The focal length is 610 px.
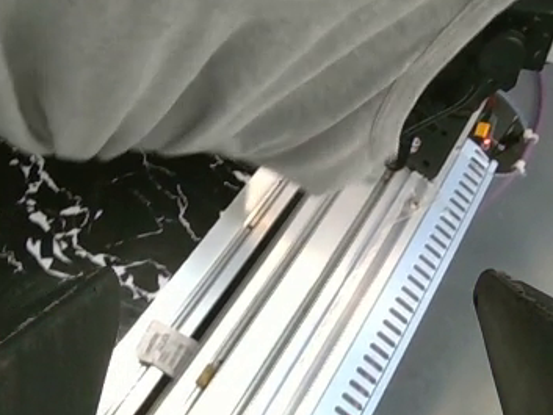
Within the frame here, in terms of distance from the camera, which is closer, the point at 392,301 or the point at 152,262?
the point at 152,262

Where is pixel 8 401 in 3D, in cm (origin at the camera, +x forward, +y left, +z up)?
(9.6, 4.1, -3.0)

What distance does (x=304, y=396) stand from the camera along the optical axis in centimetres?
41.8

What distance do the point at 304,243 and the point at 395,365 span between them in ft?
0.373

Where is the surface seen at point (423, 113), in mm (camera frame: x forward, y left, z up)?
(525, -128, 82)

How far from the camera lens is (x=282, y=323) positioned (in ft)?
1.416

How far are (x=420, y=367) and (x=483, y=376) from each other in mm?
59

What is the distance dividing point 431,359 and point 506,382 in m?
0.353

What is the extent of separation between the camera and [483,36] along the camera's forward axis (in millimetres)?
449

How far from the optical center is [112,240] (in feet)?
1.337

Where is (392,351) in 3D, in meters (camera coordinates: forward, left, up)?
(0.454, -0.087, -0.108)

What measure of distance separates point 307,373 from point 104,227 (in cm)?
17.0

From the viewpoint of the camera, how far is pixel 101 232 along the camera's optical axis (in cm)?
40.7

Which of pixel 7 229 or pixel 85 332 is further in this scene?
pixel 7 229

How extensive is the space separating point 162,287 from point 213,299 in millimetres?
36

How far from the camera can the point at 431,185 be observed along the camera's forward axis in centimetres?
52.2

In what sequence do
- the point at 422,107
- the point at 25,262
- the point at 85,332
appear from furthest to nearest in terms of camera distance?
the point at 422,107
the point at 25,262
the point at 85,332

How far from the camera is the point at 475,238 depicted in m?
0.520

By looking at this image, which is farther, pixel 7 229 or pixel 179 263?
pixel 179 263

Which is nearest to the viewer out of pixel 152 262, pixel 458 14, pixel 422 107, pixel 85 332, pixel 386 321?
pixel 85 332

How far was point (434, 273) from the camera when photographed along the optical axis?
1.616ft

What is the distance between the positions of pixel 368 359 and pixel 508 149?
0.257 meters

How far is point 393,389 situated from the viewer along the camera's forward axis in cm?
44.4
